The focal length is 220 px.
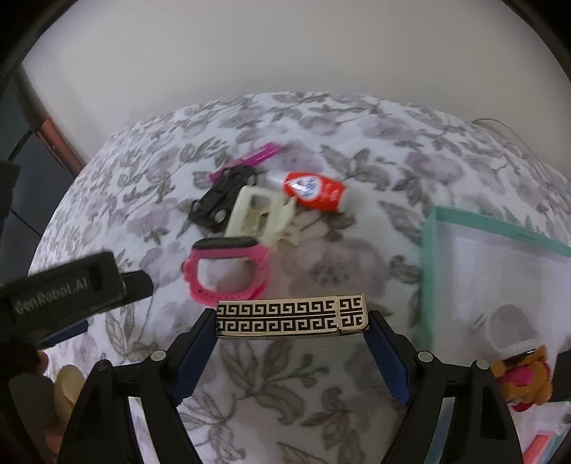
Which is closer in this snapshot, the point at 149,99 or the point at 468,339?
the point at 468,339

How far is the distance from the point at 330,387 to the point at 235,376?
0.208 ft

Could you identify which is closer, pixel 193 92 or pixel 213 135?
pixel 213 135

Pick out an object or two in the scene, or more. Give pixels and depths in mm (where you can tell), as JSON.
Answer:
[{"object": "black-and-gold patterned box", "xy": [291, 316], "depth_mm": 107}, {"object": "plush toy", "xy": [528, 378]}, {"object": "white cup", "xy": [507, 327]}, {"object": "mint-framed clear container", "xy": [428, 257]}, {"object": "black toy car", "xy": [223, 195], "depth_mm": 172}, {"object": "red-and-white tube", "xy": [316, 191], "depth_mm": 165}]

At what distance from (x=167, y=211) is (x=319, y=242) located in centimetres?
17.0

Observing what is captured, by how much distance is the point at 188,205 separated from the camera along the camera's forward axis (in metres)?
0.21

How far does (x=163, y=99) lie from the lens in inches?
15.17

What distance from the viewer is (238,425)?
112 millimetres

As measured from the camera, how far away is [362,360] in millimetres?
122

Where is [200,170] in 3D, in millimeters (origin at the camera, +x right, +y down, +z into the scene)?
(-107, -98, 237)

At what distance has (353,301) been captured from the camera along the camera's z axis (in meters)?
0.11

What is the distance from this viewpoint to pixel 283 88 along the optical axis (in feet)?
1.04

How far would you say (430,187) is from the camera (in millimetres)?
168

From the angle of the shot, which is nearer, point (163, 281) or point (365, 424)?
point (365, 424)

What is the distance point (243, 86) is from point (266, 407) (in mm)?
479

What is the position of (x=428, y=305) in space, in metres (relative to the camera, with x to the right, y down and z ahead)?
(0.085, 0.033, 0.112)

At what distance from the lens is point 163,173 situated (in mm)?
255

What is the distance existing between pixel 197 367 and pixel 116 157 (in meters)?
0.52
